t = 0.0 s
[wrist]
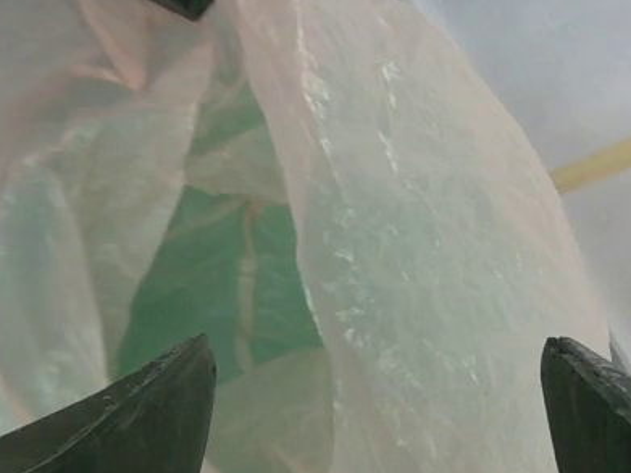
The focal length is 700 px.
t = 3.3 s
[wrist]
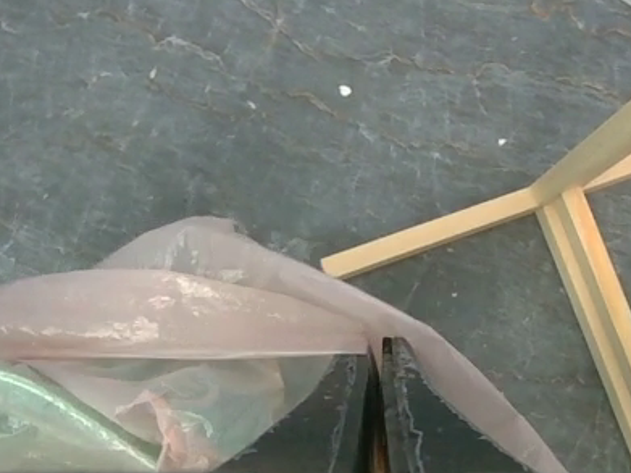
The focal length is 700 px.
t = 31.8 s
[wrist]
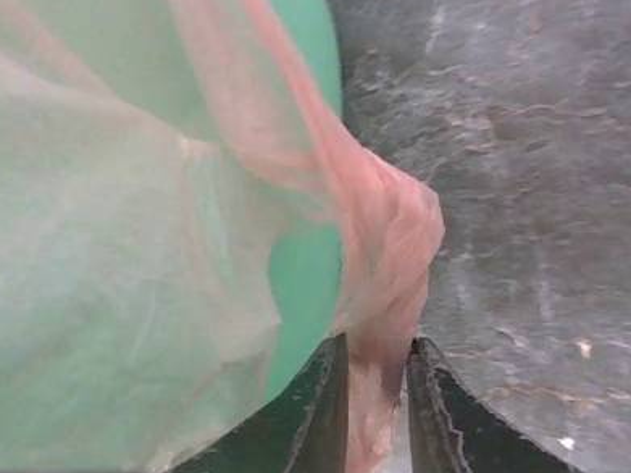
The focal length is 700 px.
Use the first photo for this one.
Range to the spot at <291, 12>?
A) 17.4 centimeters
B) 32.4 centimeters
A)
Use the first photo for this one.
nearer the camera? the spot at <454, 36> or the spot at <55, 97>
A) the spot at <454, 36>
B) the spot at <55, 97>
B)
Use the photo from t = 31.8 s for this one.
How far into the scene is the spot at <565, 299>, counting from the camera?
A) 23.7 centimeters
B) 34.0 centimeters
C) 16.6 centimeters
C)
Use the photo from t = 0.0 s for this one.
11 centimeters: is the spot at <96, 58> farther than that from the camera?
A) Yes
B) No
A)
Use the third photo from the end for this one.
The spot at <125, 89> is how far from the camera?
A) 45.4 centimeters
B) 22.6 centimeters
B)
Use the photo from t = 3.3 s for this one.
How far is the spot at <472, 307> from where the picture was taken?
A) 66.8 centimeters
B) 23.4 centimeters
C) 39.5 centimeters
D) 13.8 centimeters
C)
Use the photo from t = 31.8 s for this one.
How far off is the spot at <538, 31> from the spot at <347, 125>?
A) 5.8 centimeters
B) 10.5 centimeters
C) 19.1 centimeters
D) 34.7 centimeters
A)
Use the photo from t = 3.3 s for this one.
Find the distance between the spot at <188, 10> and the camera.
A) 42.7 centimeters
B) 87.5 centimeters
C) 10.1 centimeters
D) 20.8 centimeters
A)
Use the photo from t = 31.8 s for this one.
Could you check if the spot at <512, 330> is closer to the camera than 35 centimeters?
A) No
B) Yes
B)
